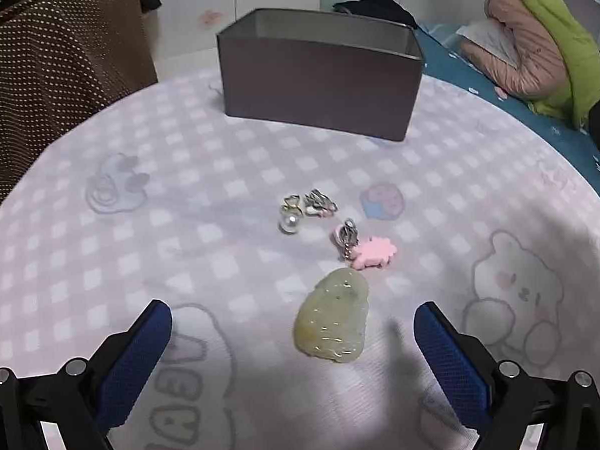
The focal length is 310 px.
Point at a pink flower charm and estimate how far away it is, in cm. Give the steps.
Pixel: (374, 255)
Endpoints: (373, 236), (375, 267)
Span in pixels = sqrt((375 - 373)**2 + (267 - 236)**2) = 31 px
Physical span ~ 1.6 cm
Distance = focal length * physical span / span in pixels = 310 * 1.6 / 31 = 16.0 cm
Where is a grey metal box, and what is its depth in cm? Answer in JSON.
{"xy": [318, 78], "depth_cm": 19.1}
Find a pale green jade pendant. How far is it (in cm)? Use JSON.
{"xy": [334, 318], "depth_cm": 12.4}
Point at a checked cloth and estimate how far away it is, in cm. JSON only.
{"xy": [203, 176], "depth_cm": 18.8}
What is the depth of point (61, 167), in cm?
19.5
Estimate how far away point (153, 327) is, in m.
0.098
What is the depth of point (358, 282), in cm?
13.5
